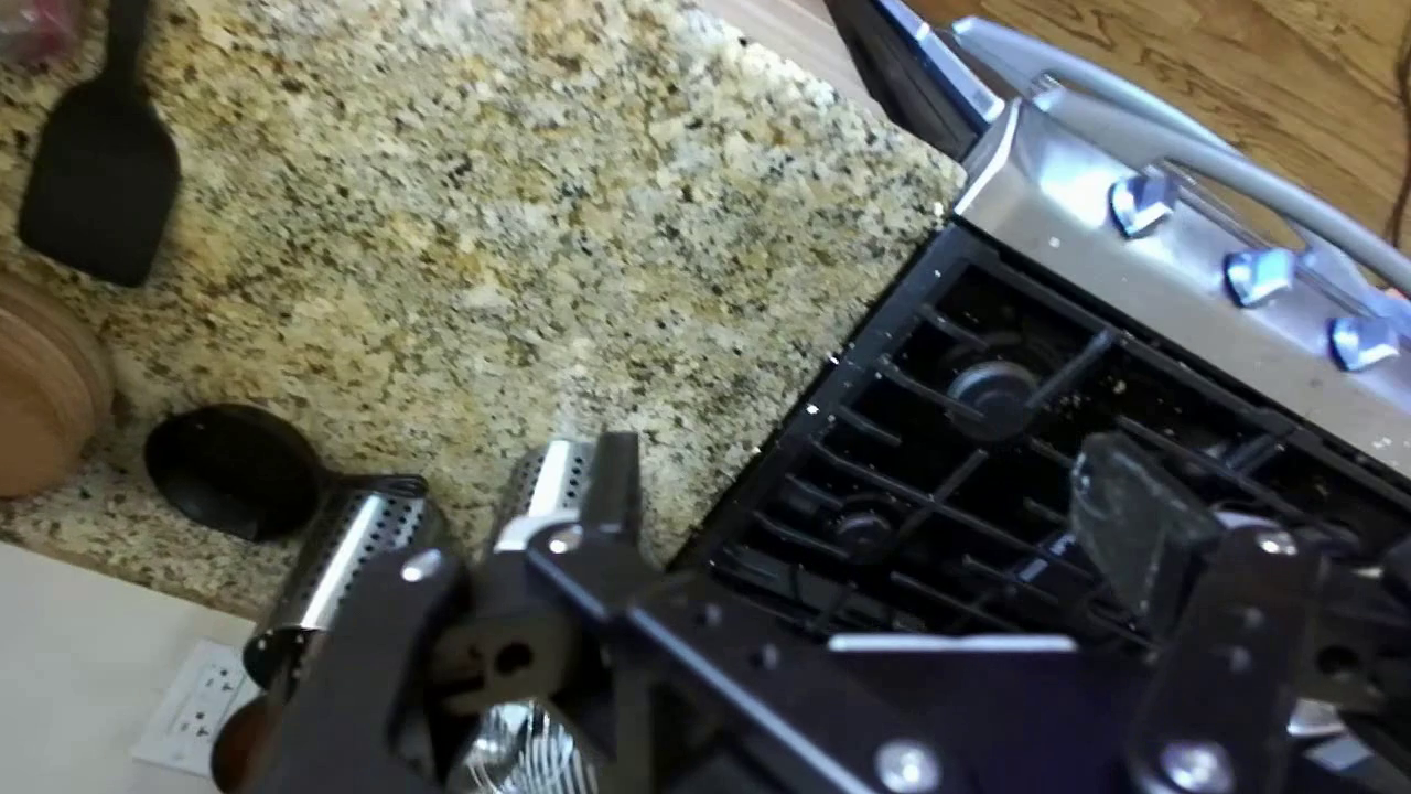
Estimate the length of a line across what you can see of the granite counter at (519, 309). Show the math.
Real size ≈ 66.4 cm
Endpoints: (73, 309), (866, 309)
Size in the image = 866 − 73 = 793 px
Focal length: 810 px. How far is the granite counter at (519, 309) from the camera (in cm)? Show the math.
Distance from the camera = focal length × real size ÷ size in the image = 810 × 66.4 ÷ 793 = 67.8 cm
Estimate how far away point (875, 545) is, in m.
0.82
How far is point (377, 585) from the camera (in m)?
0.10
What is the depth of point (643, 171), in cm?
60.9
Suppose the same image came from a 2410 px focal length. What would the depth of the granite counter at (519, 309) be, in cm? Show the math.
Distance from the camera = focal length × real size ÷ size in the image = 2410 × 66.4 ÷ 793 = 201.8 cm
